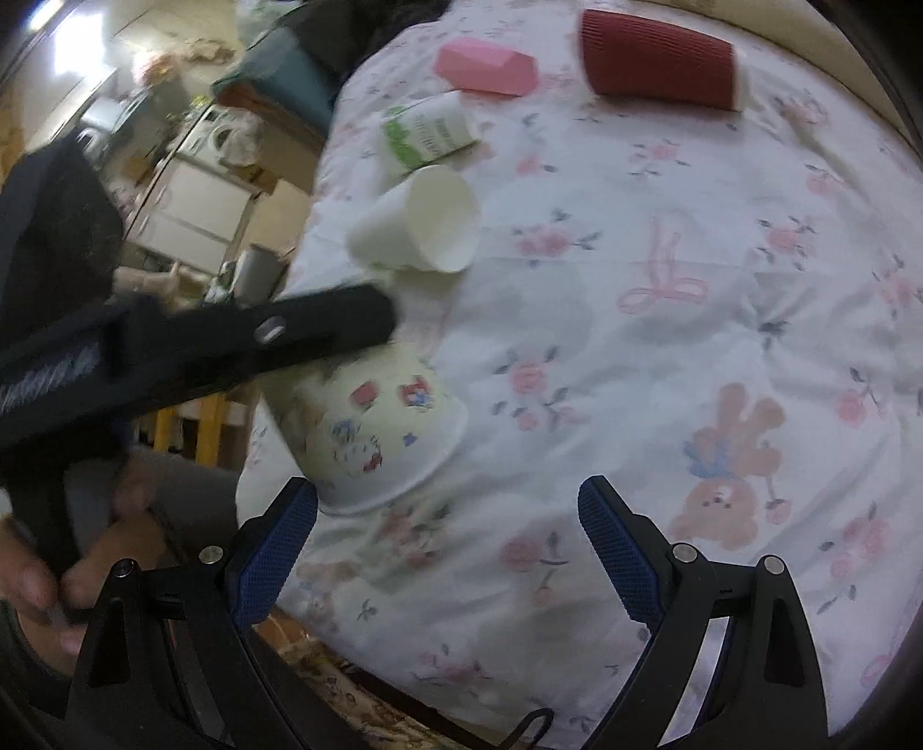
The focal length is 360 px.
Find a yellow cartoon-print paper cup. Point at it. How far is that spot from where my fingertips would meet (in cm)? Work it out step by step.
Where the fingertips would meet: pixel (449, 481), depth ≈ 12.9 cm
Yellow cartoon-print paper cup: pixel (370, 423), depth ≈ 10.1 cm
Forward = object depth - fingertip depth = 10.1 - 12.9 = -2.8 cm
Right of the fingertips ≈ -2.3 cm
Down from the fingertips ≈ -2.5 cm
Straight-line distance = √(forward² + right² + down²) = √((-2.8)² + (-2.3)² + (-2.5)²) = 4.4 cm
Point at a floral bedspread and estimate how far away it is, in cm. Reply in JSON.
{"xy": [687, 308], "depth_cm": 15.1}
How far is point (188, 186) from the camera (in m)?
1.747
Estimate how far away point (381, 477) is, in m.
0.104
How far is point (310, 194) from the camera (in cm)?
91.1
